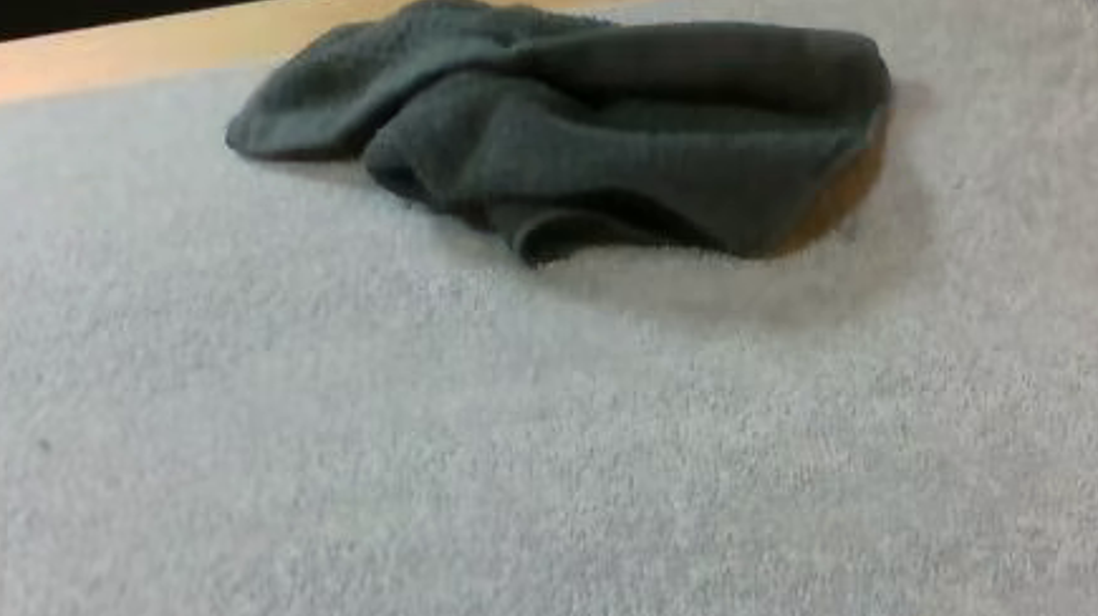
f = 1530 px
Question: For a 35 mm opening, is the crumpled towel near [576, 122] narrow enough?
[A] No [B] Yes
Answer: A

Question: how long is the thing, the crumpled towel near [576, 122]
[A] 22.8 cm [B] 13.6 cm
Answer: A

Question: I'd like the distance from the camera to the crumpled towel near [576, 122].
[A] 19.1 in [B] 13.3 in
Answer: A

